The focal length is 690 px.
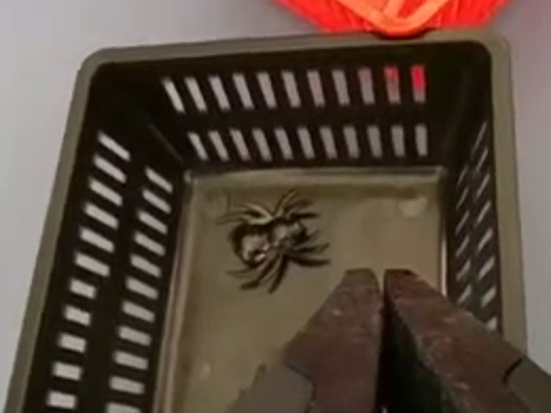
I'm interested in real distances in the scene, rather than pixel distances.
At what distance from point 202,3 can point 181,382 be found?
14.1 cm

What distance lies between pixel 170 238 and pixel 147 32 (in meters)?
0.09

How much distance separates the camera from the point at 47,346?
0.17m

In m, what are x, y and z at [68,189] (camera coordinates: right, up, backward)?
(-0.052, 0.004, -0.175)

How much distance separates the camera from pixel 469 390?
0.07 m

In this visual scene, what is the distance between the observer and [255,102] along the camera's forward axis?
19.4 cm

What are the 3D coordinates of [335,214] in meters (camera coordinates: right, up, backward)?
(0.019, -0.003, -0.212)

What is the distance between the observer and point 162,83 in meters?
0.19

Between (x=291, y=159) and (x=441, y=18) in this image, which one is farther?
(x=291, y=159)

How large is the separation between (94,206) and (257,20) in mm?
104

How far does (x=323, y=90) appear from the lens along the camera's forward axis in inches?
7.31

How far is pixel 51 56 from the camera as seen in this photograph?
0.27 m

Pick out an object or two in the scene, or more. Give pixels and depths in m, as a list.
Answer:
- black basket (104,223): 0.188 m

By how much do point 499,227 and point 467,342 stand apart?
74 millimetres

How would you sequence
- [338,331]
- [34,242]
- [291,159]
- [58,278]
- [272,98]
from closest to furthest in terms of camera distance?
[338,331] < [58,278] < [272,98] < [291,159] < [34,242]

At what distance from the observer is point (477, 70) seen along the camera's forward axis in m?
0.17

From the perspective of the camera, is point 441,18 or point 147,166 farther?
point 147,166

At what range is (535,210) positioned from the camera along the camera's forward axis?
0.20m
